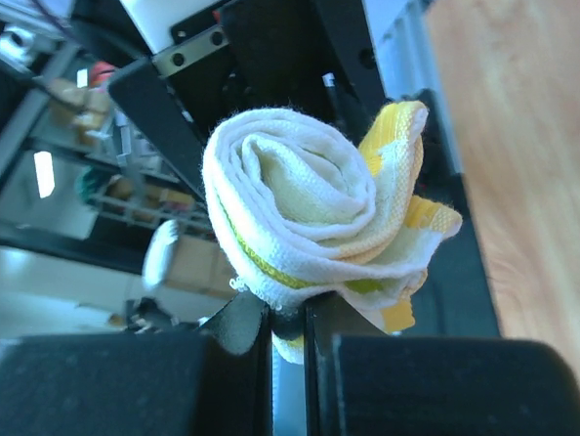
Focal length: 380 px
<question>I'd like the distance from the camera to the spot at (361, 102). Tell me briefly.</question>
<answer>The camera is 0.17 m from the spot at (361, 102).</answer>
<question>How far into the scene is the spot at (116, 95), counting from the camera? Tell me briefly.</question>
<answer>It's about 0.15 m away.</answer>
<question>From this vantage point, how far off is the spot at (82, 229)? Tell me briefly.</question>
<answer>Maybe 3.95 m.</answer>
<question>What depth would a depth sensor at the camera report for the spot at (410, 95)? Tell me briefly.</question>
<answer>Roughly 0.54 m from the viewpoint.</answer>
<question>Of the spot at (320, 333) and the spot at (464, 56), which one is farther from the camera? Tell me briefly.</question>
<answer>The spot at (464, 56).</answer>
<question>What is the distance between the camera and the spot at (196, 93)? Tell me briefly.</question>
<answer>Depth: 0.18 m.</answer>
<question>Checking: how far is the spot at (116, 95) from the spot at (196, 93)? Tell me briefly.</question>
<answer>It comes to 0.04 m.</answer>
